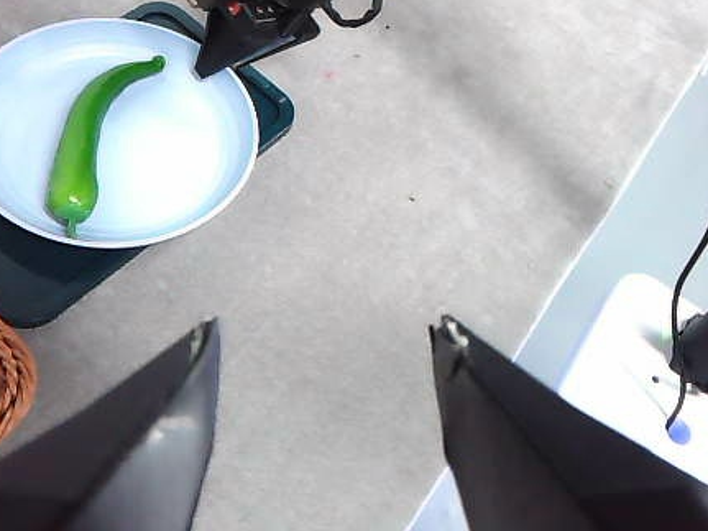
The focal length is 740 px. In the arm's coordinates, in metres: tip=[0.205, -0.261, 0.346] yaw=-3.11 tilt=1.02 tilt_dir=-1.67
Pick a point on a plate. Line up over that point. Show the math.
Plate: at (179, 150)
Where the gripper would land: below the picture
Offset right in the picture ≈ -0.046 m
Offset up in the picture ≈ 0.297 m
Picture right, in the arm's axes = (cos(yaw), sin(yaw)) = (cos(-3.11), sin(-3.11)) = (-1.000, -0.032)
Picture up, in the arm's axes = (-sin(yaw), cos(yaw)) = (0.032, -1.000)
Move = offset right * picture right + offset up * picture up = -0.046 * (-1.000, -0.032) + 0.297 * (0.032, -1.000) = (0.056, -0.296) m
Target = tip + move = (0.205, -0.261) + (0.056, -0.296) = (0.261, -0.557) m
Distance to move = sqrt(0.056^2 + (-0.296)^2) = 0.301 m
Lined up before moving (within 0.02 m)? 0.301 >= 0.02, so no
